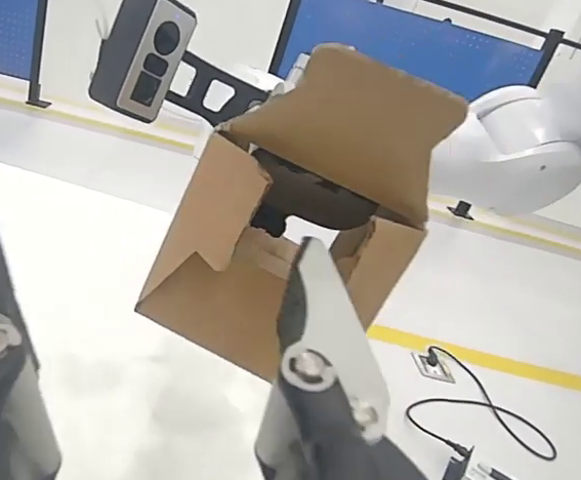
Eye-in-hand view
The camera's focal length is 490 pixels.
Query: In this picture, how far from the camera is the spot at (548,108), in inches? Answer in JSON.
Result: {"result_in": 21.5}
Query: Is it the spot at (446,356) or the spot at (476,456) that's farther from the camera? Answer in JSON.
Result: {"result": "spot at (446,356)"}
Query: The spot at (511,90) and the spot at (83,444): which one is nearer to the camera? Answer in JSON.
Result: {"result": "spot at (83,444)"}
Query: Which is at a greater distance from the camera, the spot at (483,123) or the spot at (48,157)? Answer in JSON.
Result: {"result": "spot at (48,157)"}
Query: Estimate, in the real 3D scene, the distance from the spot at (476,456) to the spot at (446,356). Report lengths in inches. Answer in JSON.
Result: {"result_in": 22.3}
